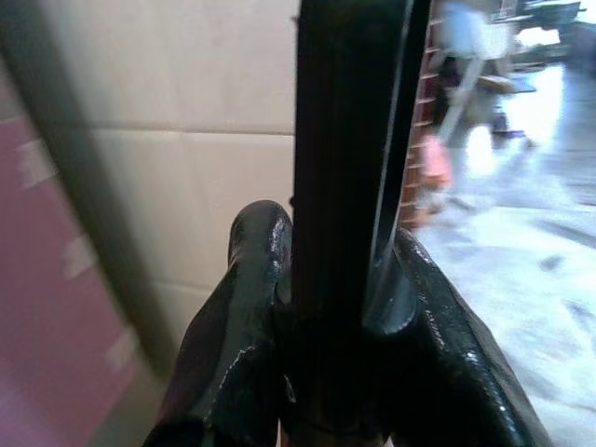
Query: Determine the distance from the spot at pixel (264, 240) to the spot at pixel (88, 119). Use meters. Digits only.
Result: 0.459
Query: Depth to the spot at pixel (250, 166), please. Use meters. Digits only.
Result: 0.408
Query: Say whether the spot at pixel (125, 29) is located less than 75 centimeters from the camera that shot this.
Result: Yes.
